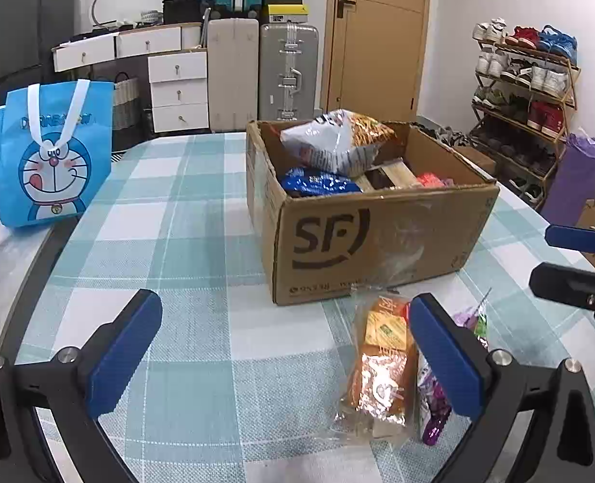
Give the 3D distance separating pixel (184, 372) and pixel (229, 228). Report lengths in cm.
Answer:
My estimate is 21.4 cm.
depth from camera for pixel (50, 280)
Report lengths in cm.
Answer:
Estimated at 27.4 cm.
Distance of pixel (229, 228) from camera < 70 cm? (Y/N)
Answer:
Y.
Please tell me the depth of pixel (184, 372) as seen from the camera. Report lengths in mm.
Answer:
Roughly 230 mm from the viewpoint.
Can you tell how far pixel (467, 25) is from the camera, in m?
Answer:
Pixel (467, 25) sits about 1.877 m away.
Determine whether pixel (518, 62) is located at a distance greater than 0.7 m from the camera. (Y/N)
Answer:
Y.
